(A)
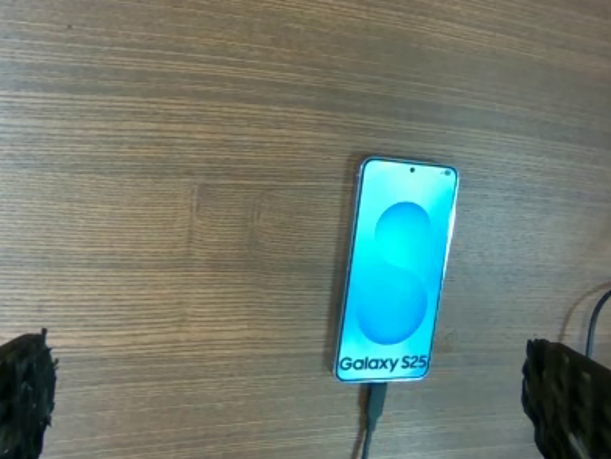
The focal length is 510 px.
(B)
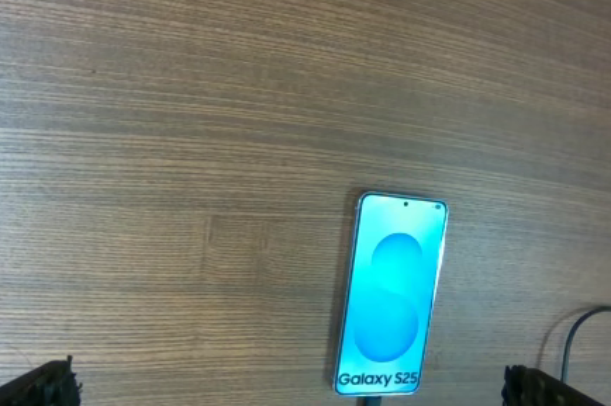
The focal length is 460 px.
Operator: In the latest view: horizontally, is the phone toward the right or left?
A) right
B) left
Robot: A
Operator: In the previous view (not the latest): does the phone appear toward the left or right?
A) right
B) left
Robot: A
